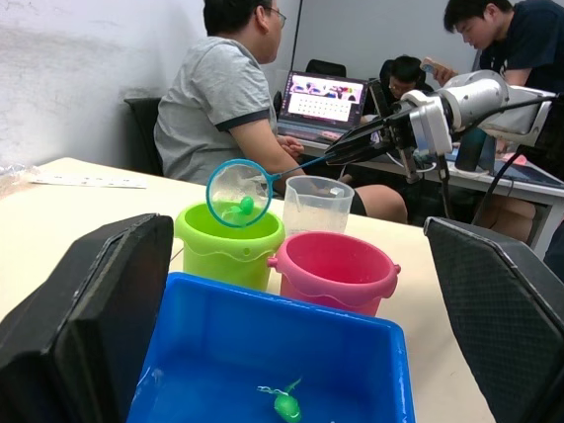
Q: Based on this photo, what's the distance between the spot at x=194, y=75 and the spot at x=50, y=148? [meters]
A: 0.361 meters
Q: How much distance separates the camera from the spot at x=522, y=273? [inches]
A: 2.5 inches
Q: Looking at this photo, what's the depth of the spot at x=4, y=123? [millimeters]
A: 691 millimeters
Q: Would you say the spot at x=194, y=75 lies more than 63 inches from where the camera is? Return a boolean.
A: false
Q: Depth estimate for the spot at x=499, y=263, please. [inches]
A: 2.7 inches
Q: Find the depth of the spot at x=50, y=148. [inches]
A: 31.4 inches
